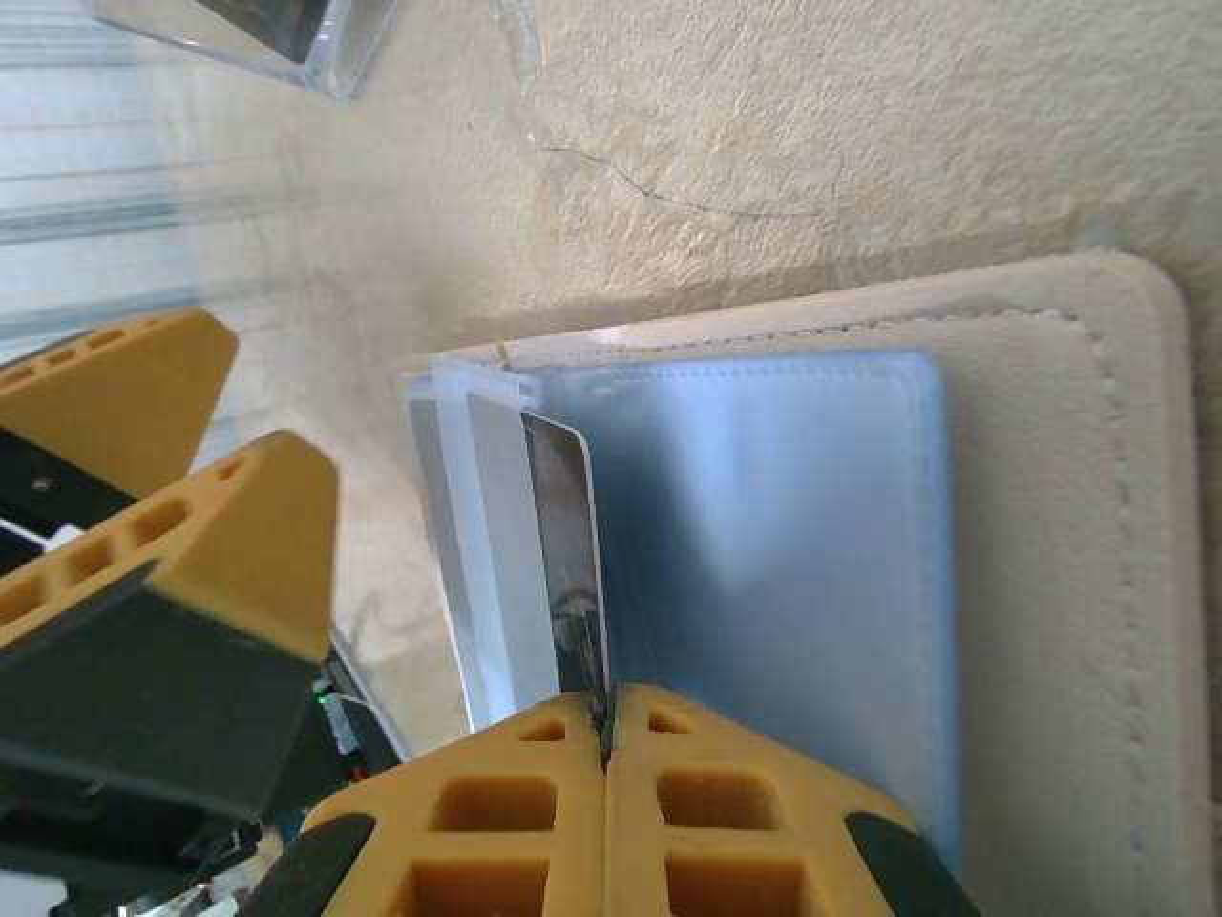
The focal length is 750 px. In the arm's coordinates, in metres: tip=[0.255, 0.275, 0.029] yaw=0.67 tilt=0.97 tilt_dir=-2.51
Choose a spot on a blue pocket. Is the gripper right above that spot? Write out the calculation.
Blue pocket: pixel (764, 574)
Going straight down, the gripper lands at: (688, 686)
Gap right in the image ≈ 0.011 m
Gap up in the image ≈ 0.023 m
Image right, in the arm's axes = (cos(yaw), sin(yaw)) = (cos(0.67), sin(0.67)) = (0.784, 0.621)
Image up, in the arm's axes = (-sin(yaw), cos(yaw)) = (-0.621, 0.784)
Move = gap right × image right + gap up × image up = 0.011 × (0.784, 0.621) + 0.023 × (-0.621, 0.784) = (-0.006, 0.025) m
New position = tip + move = (0.255, 0.275) + (-0.006, 0.025) = (0.249, 0.300) m
Distance to move = √((-0.006)² + 0.025²) = 0.026 m
Lined up (within 0.02 m)? 0.026 ≥ 0.02, so no
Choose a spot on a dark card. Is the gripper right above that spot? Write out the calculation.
Dark card: pixel (566, 554)
Going straight down, the gripper lands at: (688, 686)
Gap right in the image ≈ -0.014 m
Gap up in the image ≈ 0.016 m
Image right, in the arm's axes = (cos(yaw), sin(yaw)) = (cos(0.67), sin(0.67)) = (0.784, 0.621)
Image up, in the arm's axes = (-sin(yaw), cos(yaw)) = (-0.621, 0.784)
Move = gap right × image right + gap up × image up = -0.014 × (0.784, 0.621) + 0.016 × (-0.621, 0.784) = (-0.021, 0.004) m
New position = tip + move = (0.255, 0.275) + (-0.021, 0.004) = (0.234, 0.279) m
Distance to move = √((-0.021)² + 0.004²) = 0.021 m
Lined up (within 0.02 m)? 0.021 ≥ 0.02, so no
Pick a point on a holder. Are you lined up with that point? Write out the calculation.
Holder: pixel (1127, 574)
Going straight down, the gripper lands at: (688, 686)
Gap right in the image ≈ 0.042 m
Gap up in the image ≈ 0.038 m
Image right, in the arm's axes = (cos(yaw), sin(yaw)) = (cos(0.67), sin(0.67)) = (0.784, 0.621)
Image up, in the arm's axes = (-sin(yaw), cos(yaw)) = (-0.621, 0.784)
Move = gap right × image right + gap up × image up = 0.042 × (0.784, 0.621) + 0.038 × (-0.621, 0.784) = (0.009, 0.056) m
New position = tip + move = (0.255, 0.275) + (0.009, 0.056) = (0.264, 0.331) m
Distance to move = √(0.009² + 0.056²) = 0.057 m
Lined up (within 0.02 m)? 0.057 ≥ 0.02, so no
